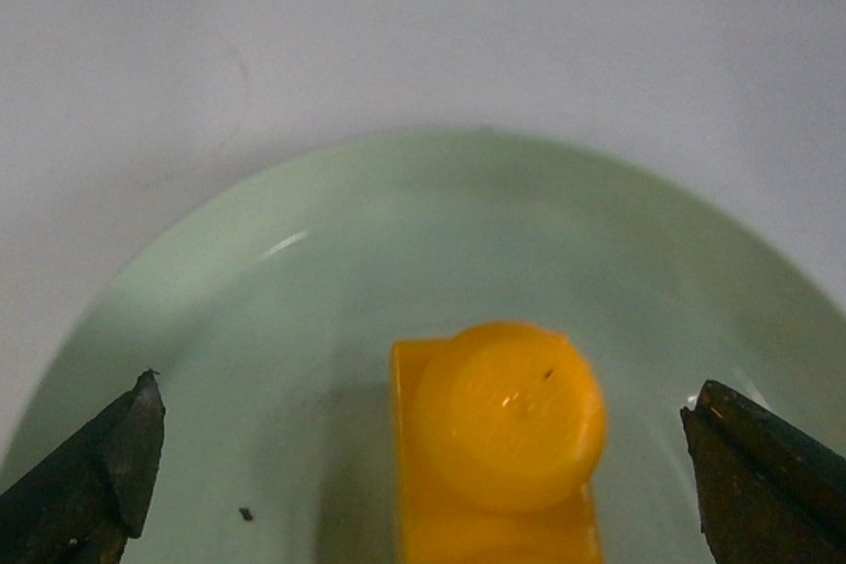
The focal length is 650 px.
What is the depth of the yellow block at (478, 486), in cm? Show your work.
Real span: about 2.6 cm
Edge pixels: (399, 493), (591, 478)
Span in pixels = sqrt((591 - 399)^2 + (493 - 478)^2) = 193 px
Distance = focal length * real span / span in pixels = 650 * 2.6 / 193 = 8.8 cm
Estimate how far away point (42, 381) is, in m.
0.125
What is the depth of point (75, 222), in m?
0.162
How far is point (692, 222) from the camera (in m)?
0.145
